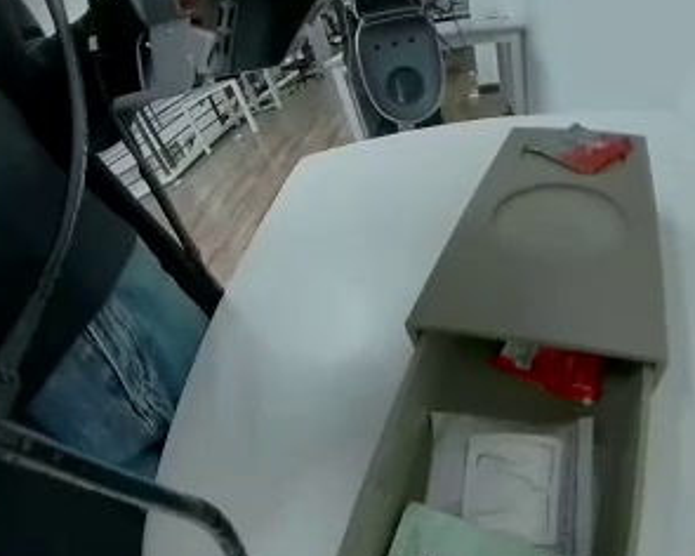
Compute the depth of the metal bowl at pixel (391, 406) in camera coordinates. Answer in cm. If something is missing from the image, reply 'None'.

None

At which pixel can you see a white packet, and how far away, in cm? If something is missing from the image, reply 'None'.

(502, 481), 14.0 cm

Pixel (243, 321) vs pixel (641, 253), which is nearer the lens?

pixel (641, 253)

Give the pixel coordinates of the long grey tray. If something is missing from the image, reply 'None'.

(557, 307)

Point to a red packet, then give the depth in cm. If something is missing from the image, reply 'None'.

(545, 368), 17.4 cm

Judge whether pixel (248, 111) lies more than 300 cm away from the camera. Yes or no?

Yes

